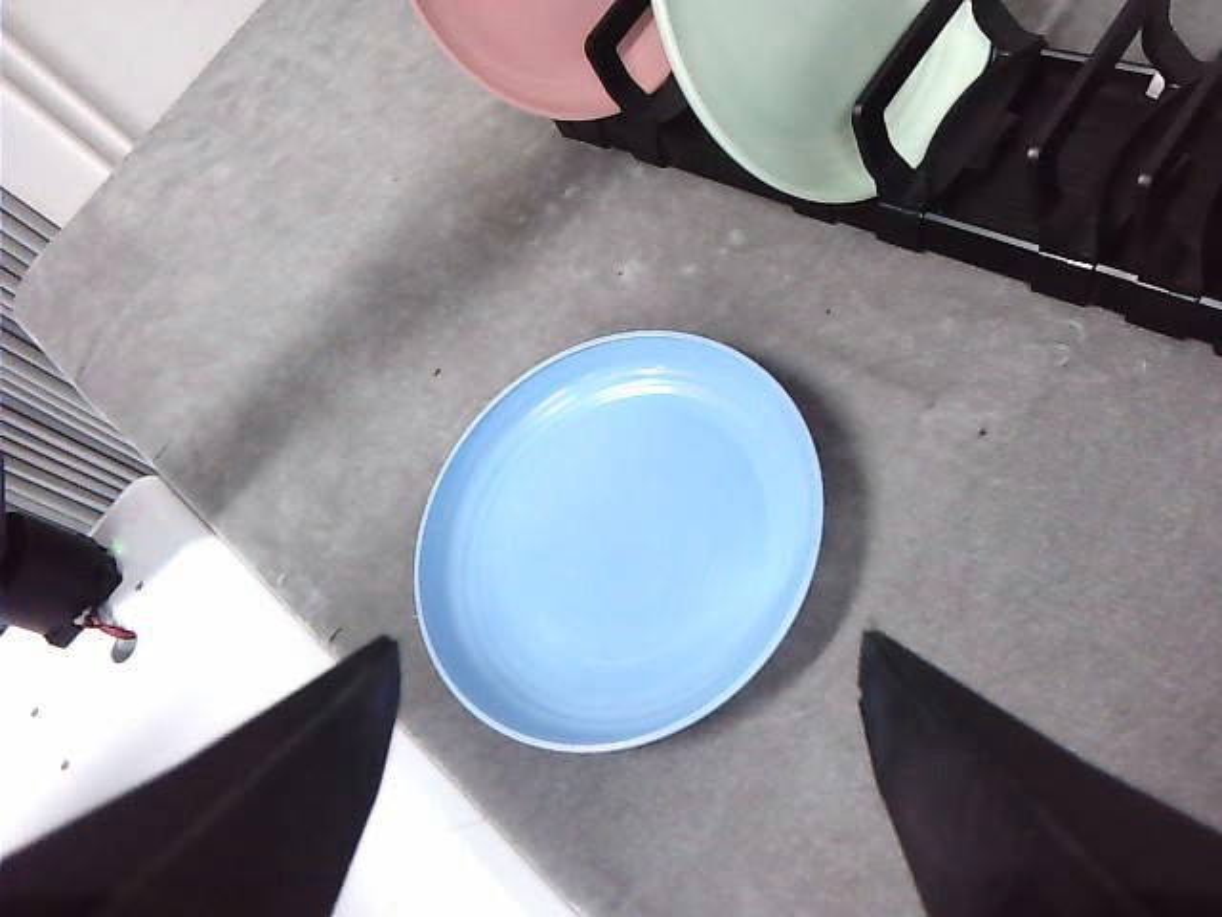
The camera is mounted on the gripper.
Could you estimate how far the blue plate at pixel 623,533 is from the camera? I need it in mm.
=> 398
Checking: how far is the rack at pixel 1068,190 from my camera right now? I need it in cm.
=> 36.0
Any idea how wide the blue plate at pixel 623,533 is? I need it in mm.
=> 197
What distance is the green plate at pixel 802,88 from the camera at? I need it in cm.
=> 39.4
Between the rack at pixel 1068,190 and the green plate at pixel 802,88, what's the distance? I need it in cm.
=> 12.3
